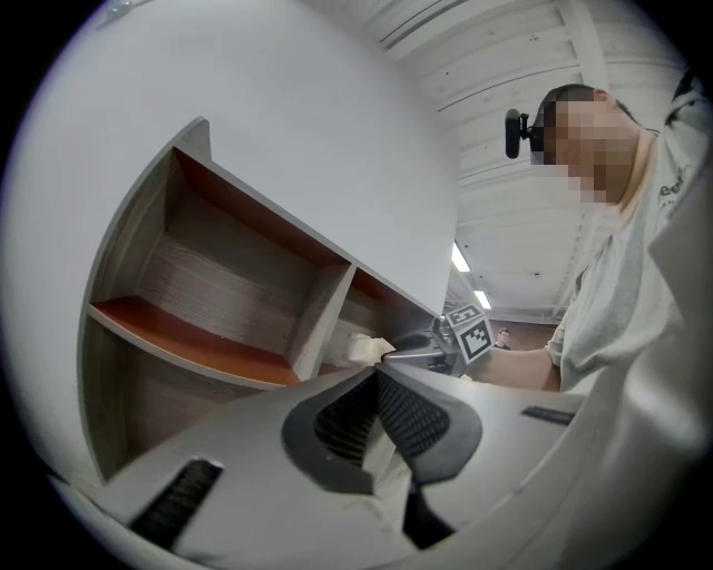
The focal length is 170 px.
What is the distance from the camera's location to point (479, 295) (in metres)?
3.24

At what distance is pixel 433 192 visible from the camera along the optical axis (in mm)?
743

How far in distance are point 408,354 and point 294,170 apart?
1.458 ft

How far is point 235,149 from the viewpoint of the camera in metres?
0.24

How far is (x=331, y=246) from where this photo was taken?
9.61 inches

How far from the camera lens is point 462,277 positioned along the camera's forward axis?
3092mm

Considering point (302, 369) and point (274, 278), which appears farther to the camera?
point (274, 278)

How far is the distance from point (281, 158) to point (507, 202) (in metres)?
2.27

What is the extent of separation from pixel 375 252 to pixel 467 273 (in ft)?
11.02

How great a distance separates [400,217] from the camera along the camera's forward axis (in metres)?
0.57

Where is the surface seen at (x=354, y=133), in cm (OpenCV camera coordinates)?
(-2.2, -47.0, 42.8)

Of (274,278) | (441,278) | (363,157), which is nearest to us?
(274,278)

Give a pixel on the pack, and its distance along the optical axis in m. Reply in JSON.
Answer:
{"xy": [365, 349], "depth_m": 0.279}

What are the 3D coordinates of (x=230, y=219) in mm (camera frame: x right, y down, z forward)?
(-234, -110, 244)

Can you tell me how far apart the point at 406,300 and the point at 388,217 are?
0.29 m

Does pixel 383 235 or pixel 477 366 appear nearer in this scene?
pixel 477 366

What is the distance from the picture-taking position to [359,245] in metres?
0.45

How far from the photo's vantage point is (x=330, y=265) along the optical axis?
12.64 inches
